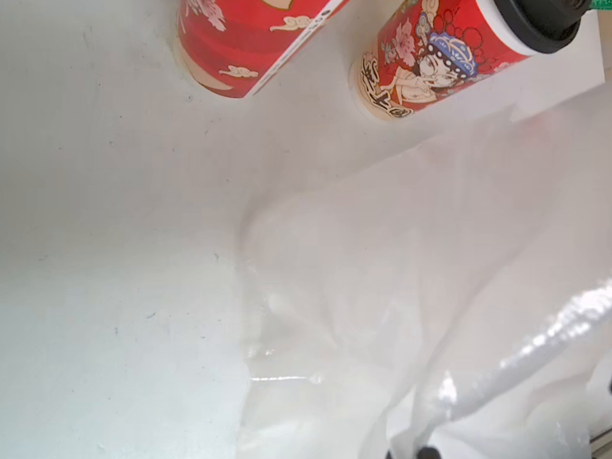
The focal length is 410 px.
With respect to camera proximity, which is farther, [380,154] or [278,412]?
[380,154]

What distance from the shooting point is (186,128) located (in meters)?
0.295

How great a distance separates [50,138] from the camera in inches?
10.51

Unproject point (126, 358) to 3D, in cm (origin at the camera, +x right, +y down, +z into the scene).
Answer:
(-9.7, 6.9, 26.5)

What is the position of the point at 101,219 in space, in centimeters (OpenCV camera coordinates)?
(-11.0, -0.5, 27.0)

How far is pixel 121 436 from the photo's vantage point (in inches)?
10.19

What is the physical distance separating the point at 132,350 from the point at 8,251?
0.075 m

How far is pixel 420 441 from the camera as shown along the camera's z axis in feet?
0.343

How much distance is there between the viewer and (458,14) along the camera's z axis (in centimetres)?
22.1

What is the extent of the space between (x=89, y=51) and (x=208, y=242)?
12.2 centimetres

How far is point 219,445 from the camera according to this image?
10.84 inches

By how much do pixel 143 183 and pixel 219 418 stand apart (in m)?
0.144

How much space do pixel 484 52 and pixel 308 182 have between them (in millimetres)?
154

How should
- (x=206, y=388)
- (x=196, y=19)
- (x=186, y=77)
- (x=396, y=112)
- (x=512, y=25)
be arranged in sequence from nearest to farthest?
(x=512, y=25), (x=196, y=19), (x=206, y=388), (x=186, y=77), (x=396, y=112)

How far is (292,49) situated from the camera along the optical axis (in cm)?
23.4

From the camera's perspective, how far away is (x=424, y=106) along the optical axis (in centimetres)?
30.7

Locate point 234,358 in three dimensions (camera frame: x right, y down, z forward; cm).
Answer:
(-4.3, 8.0, 28.5)

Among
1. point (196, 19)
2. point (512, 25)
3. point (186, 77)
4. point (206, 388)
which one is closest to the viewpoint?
point (512, 25)

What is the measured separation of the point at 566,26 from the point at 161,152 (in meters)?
0.252

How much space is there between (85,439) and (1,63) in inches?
7.53

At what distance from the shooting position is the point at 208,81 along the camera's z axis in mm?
283

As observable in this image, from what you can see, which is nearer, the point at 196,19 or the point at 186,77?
the point at 196,19
